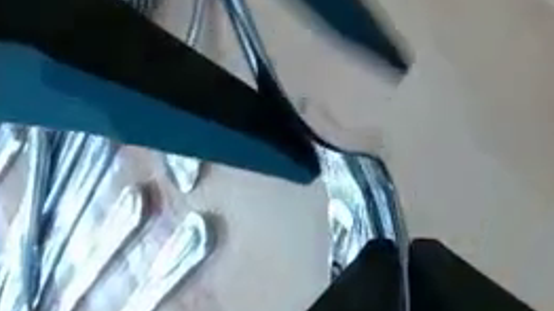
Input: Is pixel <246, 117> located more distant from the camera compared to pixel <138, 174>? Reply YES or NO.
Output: NO
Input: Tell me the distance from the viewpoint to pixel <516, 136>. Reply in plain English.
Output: Roughly 19.8 centimetres.
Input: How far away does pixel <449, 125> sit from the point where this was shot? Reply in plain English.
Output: Estimated at 21.7 centimetres.
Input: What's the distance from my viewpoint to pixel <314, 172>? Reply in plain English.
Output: Somewhere near 12.9 centimetres.
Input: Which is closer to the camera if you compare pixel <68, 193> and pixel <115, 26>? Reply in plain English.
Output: Pixel <115, 26> is nearer the lens.
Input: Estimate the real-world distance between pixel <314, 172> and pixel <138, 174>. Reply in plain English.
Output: About 23.9 centimetres.
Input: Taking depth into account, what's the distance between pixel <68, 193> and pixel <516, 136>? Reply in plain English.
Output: 28.4 centimetres
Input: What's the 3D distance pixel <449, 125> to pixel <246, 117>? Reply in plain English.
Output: Around 11.2 centimetres.
